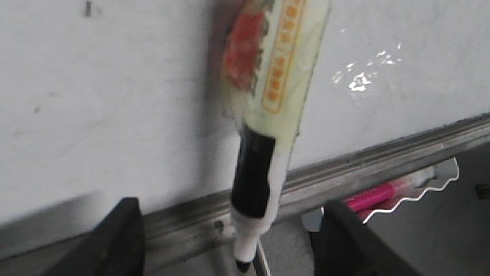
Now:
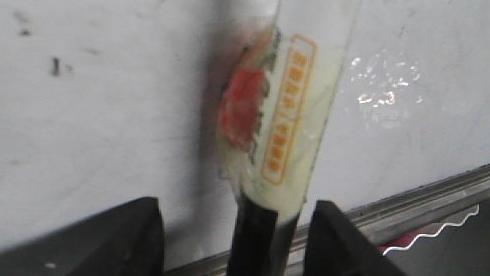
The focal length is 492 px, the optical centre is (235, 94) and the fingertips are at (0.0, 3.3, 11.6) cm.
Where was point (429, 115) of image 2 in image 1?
[408, 68]
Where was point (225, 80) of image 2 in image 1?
[229, 26]
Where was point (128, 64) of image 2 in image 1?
[147, 9]
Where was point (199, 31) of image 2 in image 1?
out of view
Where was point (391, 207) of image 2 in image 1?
[375, 156]
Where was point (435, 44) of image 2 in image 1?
[412, 0]
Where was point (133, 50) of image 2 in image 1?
out of view
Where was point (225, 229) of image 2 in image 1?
[227, 167]
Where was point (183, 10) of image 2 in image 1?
out of view
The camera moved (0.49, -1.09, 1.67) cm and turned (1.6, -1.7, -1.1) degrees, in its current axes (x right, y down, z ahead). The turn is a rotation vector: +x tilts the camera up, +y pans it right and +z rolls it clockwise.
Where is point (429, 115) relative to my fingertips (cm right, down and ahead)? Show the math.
Same point in image 1: (408, 68)
Lens distortion: small
With the camera's turn undone = (408, 68) rotated by (-1.6, 1.7, 1.1) degrees = (425, 85)
Parallax in y = 85 - 115 = -30 px
Pixels from centre = 85 - 94 = -9 px
Depth = (focal length · move down - pixels from centre · move ahead) / parallax = (492 · (-1.09) - (-9) · 1.67) / (-30) = (-536.28 - (-15.03)) / (-30) = -521.25 / (-30) = 17.4 cm
Right of the camera = (x - centre x) · depth / focal length = (429 - 235) · 17.4 / 492 = 6.9 cm
Down from the camera = (y - centre y) · depth / focal length = (115 - 94) · 17.4 / 492 = 0.7 cm
From the fingertips = (right, down, depth) - fingertips = (6.9, 0.7, 17.4) - (0.0, 3.3, 11.6) = (6.9, -2.6, 5.8) cm
Is that point where the fingertips would close? no
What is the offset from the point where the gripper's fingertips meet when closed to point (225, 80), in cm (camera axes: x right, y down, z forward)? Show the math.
Same point in image 1: (229, 26)
Lens distortion: small
With the camera's turn undone = (229, 26) rotated by (-1.6, 1.7, 1.1) degrees = (245, 40)
Parallax in y = 40 - 80 = -40 px
Pixels from centre = 40 - 94 = -54 px
Depth = (focal length · move down - pixels from centre · move ahead) / parallax = (492 · (-1.09) - (-54) · 1.67) / (-40) = (-536.28 - (-90.18)) / (-40) = -446.1 / (-40) = 11.2 cm
Right of the camera = (x - centre x) · depth / focal length = (225 - 235) · 11.2 / 492 = -0.2 cm
Down from the camera = (y - centre y) · depth / focal length = (80 - 94) · 11.2 / 492 = -0.3 cm
From the fingertips = (right, down, depth) - fingertips = (-0.2, -0.3, 11.2) - (0.0, 3.3, 11.6) = (-0.2, -3.6, -0.4) cm
Is that point where the fingertips would close? no
